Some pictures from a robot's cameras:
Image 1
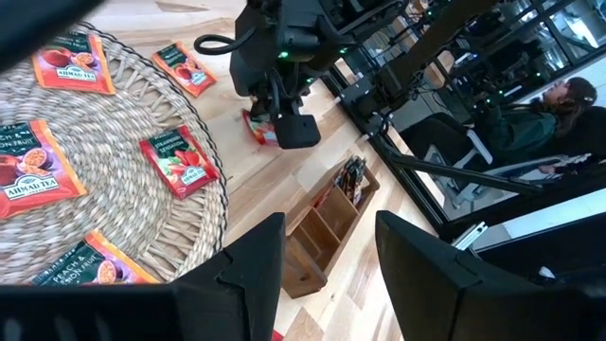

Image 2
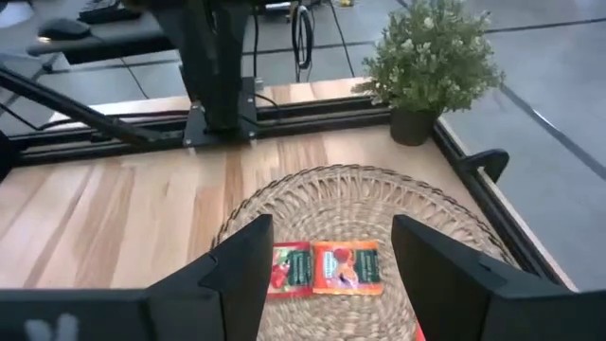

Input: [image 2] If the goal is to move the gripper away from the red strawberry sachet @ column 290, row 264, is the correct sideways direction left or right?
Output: right
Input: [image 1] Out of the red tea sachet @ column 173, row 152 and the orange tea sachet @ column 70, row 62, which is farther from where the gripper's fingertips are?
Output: the orange tea sachet
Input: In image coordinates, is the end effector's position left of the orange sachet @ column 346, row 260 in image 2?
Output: yes
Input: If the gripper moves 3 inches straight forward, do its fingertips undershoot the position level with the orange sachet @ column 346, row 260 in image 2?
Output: yes
